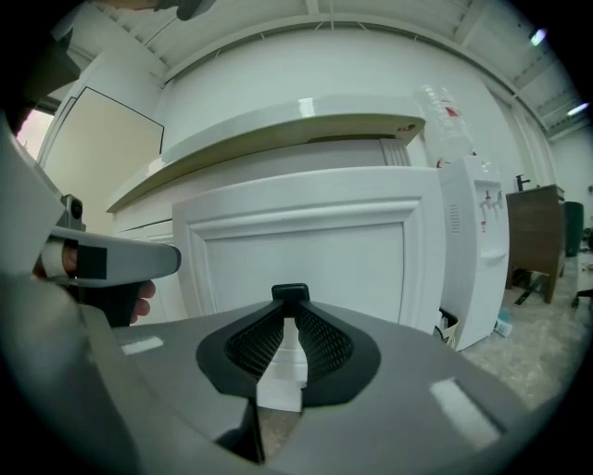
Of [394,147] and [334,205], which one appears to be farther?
[394,147]

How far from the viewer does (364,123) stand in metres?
0.164

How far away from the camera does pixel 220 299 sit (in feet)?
0.439

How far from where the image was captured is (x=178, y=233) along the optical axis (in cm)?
13.0

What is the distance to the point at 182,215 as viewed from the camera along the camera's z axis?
0.419 feet

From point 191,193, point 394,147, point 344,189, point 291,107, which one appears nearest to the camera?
point 344,189

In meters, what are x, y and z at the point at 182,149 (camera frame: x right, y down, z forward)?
(-0.209, -0.158, 0.194)

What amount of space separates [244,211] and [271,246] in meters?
0.038

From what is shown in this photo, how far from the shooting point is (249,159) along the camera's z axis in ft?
0.741

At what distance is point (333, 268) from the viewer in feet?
0.403

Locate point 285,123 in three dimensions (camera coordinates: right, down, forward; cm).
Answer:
(-1.4, -15.6, 16.7)

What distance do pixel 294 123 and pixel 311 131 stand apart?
0.103 feet

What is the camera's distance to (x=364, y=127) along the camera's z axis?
172 millimetres

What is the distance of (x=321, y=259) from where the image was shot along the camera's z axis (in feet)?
0.403

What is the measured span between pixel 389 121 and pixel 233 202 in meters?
0.241

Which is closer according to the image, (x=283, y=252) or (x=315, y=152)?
(x=283, y=252)

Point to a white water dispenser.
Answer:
[473,251]

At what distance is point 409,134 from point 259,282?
31.7 cm
